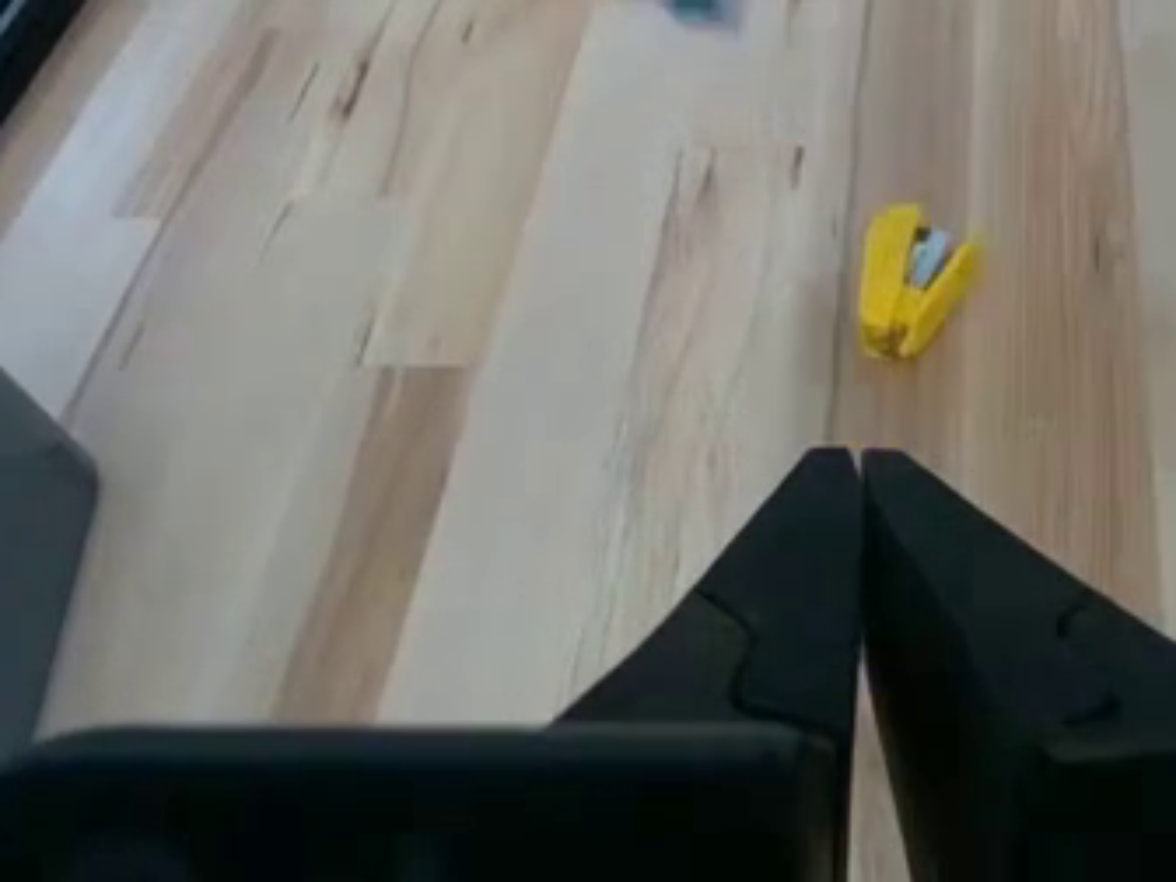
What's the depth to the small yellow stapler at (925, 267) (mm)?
Looking through the camera, the small yellow stapler at (925, 267) is about 290 mm away.
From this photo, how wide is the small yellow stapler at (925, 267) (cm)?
To fit around the small yellow stapler at (925, 267), the fingers should spread 2.5 cm.
